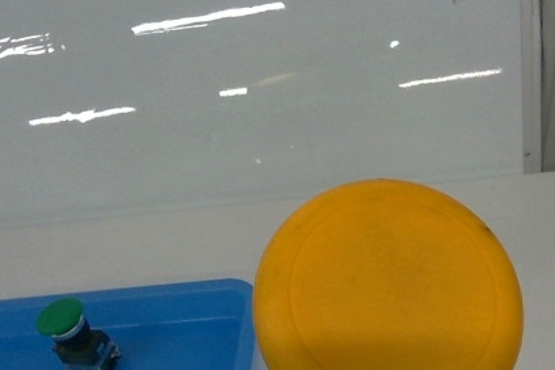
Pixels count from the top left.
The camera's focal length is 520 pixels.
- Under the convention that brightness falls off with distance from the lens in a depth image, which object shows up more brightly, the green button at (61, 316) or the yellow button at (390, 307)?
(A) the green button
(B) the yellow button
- B
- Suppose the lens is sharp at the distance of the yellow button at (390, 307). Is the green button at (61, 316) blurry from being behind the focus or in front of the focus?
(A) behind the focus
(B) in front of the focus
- A
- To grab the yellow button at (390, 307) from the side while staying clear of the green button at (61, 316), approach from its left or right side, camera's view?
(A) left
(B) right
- B
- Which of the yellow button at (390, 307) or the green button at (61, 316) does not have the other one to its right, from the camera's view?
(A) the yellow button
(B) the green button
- A
